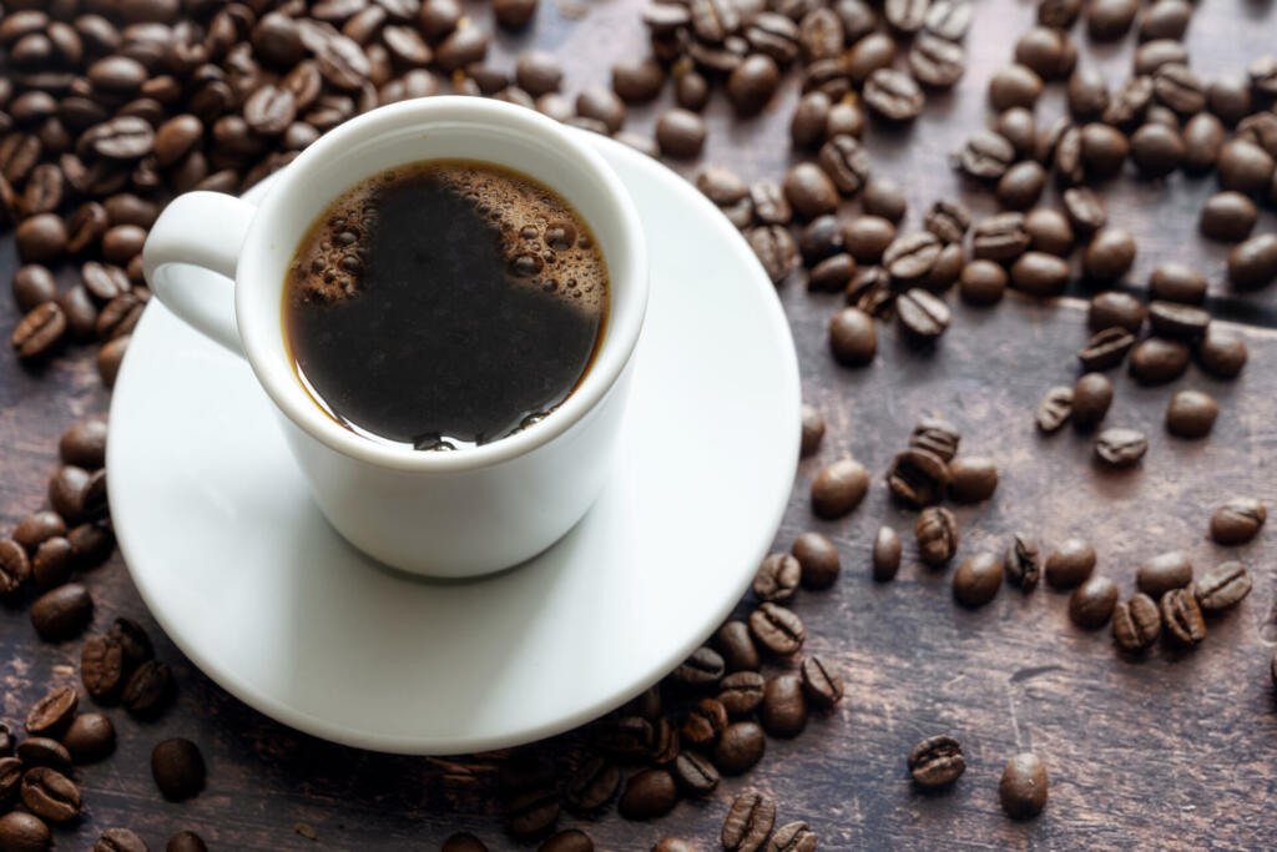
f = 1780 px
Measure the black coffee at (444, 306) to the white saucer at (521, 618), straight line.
approximately 5.9 centimetres
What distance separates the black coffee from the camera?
approximately 30.6 centimetres
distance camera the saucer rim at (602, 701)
approximately 31.8 centimetres
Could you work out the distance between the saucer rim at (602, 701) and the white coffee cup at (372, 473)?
approximately 6.5 centimetres
